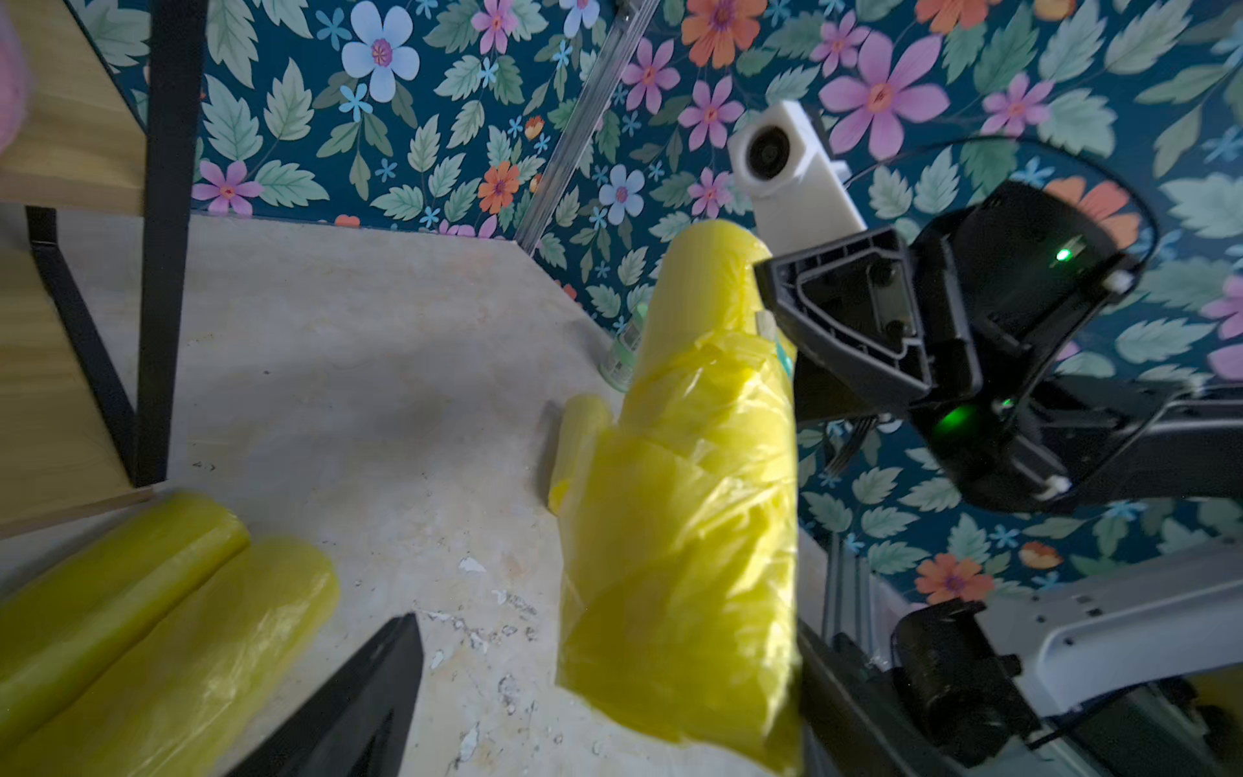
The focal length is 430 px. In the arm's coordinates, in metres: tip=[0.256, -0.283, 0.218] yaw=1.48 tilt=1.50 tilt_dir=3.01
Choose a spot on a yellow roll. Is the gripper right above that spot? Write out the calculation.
Yellow roll: at (162, 713)
Where the gripper would land: (601, 636)
Offset right in the picture ~ -0.094 m
Offset up in the picture ~ 0.022 m (as if seen from straight overhead; perspective puts the point's pixel below the landing spot)
Picture right, in the arm's axes = (cos(yaw), sin(yaw)) = (cos(1.48), sin(1.48)) = (0.091, 0.996)
Picture up, in the arm's axes = (-sin(yaw), cos(yaw)) = (-0.996, 0.091)
Move = offset right * picture right + offset up * picture up = -0.094 * (0.091, 0.996) + 0.022 * (-0.996, 0.091) = (-0.030, -0.092) m
New position = tip + move = (0.256, -0.283) + (-0.030, -0.092) = (0.226, -0.375) m
Length of the move = sqrt((-0.030)**2 + (-0.092)**2) = 0.097 m
Lined up (within 0.02 m)? 0.097 >= 0.02, so no
